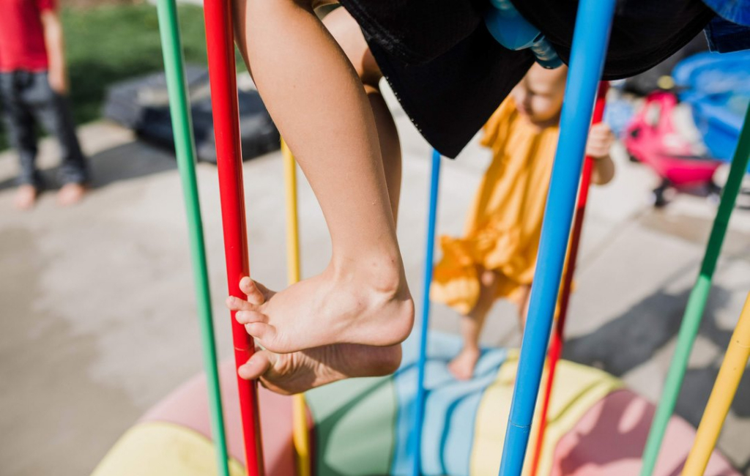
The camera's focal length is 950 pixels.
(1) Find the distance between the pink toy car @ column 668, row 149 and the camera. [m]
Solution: 3.47m
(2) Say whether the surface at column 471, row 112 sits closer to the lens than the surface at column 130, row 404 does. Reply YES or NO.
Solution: YES
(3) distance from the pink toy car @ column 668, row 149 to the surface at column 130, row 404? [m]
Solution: 2.18m
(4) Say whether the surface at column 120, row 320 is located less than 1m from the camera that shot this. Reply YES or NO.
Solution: NO
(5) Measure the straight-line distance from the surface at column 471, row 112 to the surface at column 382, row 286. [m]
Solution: 0.32m
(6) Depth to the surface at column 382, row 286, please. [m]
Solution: 1.22m
